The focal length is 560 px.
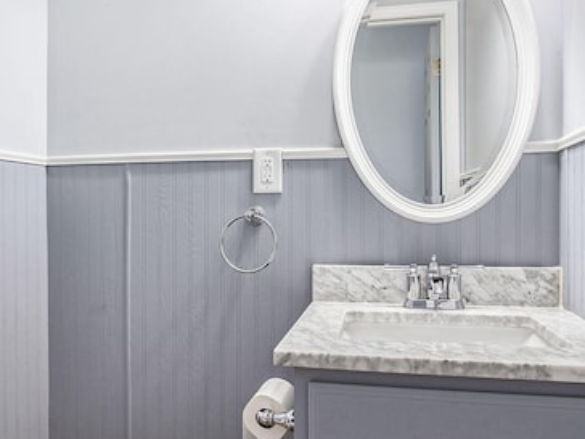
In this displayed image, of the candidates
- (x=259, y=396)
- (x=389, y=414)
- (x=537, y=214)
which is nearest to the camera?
(x=389, y=414)

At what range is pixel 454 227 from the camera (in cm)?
156

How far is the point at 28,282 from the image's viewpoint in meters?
1.66

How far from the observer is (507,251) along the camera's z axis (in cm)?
154

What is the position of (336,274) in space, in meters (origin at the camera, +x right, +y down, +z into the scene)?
(0.12, 0.15, 1.57)

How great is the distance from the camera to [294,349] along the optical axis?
1.01m

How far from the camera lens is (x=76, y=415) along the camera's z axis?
1745mm

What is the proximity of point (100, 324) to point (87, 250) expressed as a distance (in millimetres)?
238

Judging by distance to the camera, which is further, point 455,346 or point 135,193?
point 135,193

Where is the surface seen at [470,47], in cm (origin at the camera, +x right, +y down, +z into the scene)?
(48, -47, 155)

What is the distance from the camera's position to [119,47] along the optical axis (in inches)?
67.6

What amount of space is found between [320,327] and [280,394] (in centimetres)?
18

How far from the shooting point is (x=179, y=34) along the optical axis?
1682 millimetres

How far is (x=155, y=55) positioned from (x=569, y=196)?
123cm

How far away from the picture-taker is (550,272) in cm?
151

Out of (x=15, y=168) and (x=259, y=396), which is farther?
(x=15, y=168)

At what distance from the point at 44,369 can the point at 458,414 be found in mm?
1335

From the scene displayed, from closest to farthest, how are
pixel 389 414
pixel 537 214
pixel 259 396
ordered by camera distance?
1. pixel 389 414
2. pixel 259 396
3. pixel 537 214

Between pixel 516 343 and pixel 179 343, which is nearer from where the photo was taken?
pixel 516 343

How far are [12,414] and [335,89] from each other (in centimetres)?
133

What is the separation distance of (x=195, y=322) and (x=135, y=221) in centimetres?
36

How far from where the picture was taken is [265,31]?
1.64 metres

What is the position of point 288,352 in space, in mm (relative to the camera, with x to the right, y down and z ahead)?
(-9, 239, 998)
